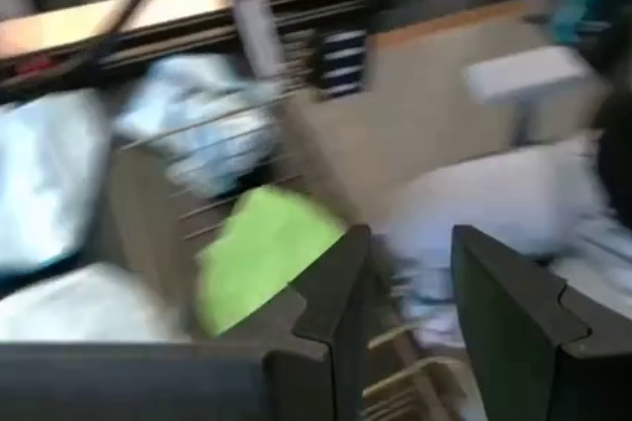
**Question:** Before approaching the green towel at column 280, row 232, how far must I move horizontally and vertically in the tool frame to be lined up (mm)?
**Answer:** 101 millimeters to the left, 173 millimeters down

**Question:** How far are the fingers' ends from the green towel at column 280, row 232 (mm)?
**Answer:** 382 millimeters

